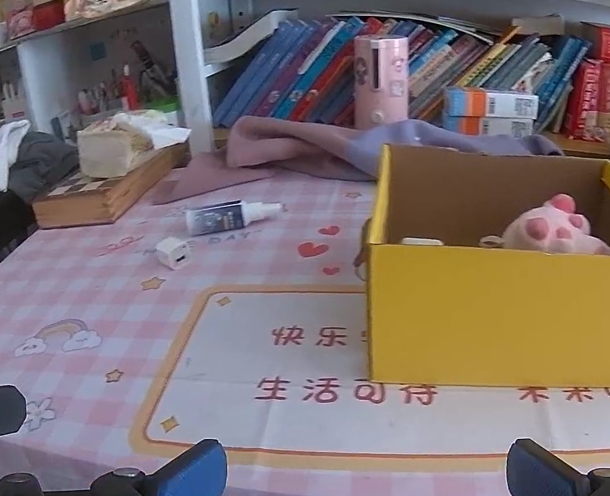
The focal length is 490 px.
Q1. What's the spatial distance between the surface at (492, 10) and the surface at (201, 214) (mm)? Leave out the unit.
A1. 662

Q2. I want to know how far the surface at (492, 10) is from the camera. Report lengths in mm. Leave out the unit.
A2. 818

Q3. depth of the surface at (381, 332)
Report lengths in mm. Leave out the unit.
A3. 335

Q4. the depth at the surface at (201, 214) (mm)? Leave out the unit.
A4. 593

